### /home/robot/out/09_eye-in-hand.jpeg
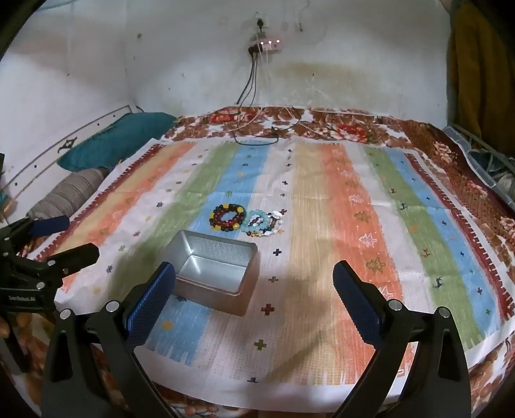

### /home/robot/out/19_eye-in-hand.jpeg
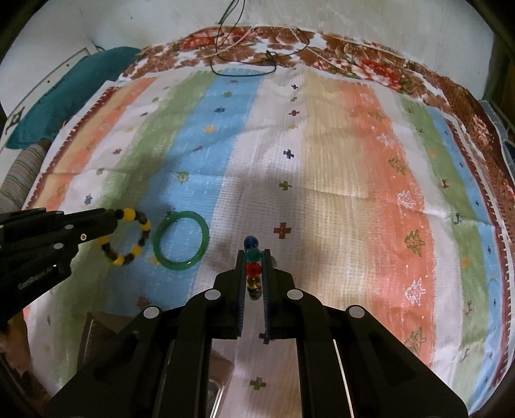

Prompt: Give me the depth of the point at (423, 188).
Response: It's roughly 9.8 inches from the lens.

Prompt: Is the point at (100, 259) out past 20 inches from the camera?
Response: no

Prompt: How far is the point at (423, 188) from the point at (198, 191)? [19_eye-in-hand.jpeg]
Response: Around 14.2 inches.

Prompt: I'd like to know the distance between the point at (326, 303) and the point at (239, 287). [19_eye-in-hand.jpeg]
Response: Roughly 5.4 inches in a straight line.

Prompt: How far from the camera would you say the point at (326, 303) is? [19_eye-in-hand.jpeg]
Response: 7.1 inches or so.

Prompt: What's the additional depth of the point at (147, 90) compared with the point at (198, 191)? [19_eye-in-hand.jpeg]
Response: 6.8 inches more distance.

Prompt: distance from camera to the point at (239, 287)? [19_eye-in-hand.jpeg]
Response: Its depth is about 3.4 inches.

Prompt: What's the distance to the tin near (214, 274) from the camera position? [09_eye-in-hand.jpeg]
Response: 12.8 inches from the camera.

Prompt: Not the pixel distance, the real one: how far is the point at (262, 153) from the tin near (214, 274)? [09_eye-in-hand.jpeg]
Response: Approximately 19.4 inches.

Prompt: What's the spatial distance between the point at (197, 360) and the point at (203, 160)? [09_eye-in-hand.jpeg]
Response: It's about 25.1 inches.

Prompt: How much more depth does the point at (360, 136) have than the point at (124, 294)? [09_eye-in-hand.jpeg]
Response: Something like 20.0 inches.

